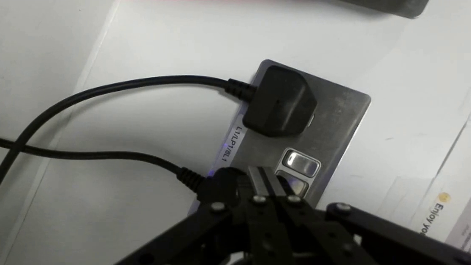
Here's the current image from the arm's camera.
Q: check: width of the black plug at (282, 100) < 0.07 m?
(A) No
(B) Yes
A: B
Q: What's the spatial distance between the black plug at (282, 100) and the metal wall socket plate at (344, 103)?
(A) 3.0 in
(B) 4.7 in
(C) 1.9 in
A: C
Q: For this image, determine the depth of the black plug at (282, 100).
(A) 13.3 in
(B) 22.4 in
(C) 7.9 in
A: C
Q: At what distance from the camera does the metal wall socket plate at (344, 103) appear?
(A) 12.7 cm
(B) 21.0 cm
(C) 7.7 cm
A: B
